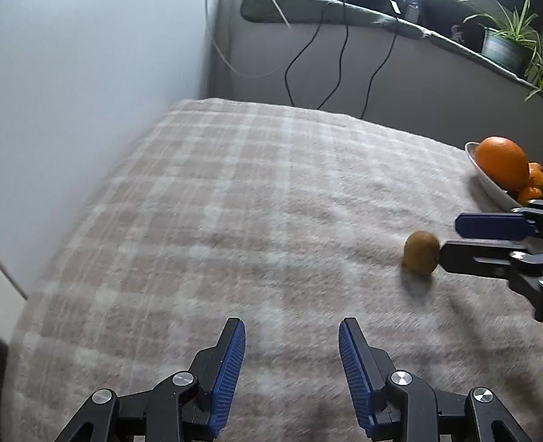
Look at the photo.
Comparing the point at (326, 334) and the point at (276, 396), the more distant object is the point at (326, 334).
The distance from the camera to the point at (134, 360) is 0.12 m.
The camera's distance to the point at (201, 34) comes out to 0.45 m.
